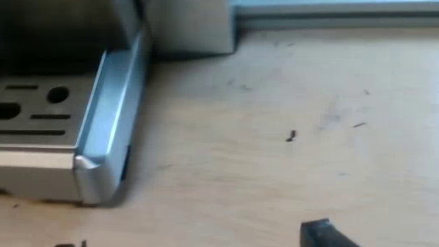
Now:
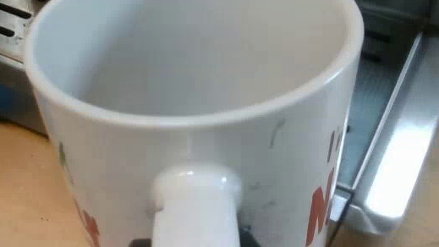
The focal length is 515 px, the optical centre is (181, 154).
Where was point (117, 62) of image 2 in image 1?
out of view
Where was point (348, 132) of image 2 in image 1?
[68, 118]
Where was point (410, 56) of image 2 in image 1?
[102, 63]
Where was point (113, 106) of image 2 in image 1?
out of view
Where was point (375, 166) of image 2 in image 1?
[88, 131]
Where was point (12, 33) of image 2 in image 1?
out of view
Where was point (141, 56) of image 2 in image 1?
out of view
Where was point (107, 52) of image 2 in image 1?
out of view
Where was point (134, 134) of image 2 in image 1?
out of view
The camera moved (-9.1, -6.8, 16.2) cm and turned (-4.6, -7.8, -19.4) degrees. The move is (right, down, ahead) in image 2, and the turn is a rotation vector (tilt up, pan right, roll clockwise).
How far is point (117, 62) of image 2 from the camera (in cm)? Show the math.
Match in image 1: out of view, so can't triangulate
Estimated depth ~ 16.5 cm
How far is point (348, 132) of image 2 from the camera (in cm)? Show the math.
Match in image 1: (68, 118)
Lens distortion: small
Corrected for the turn = (68, 118) rotated by (4.6, 7.8, 19.4) degrees = (163, 54)
Disparity in x = 163 - 348 = -185 px
Pixels from centre = 163 - 181 = -18 px
Depth = (focal length * move right - pixels from centre * move ahead) / disparity = (515 * (-9.1) - (-18) * 16.2) / (-185) = (-4686.5 - (-291.6)) / (-185) = -4394.9 / (-185) = 23.8 cm
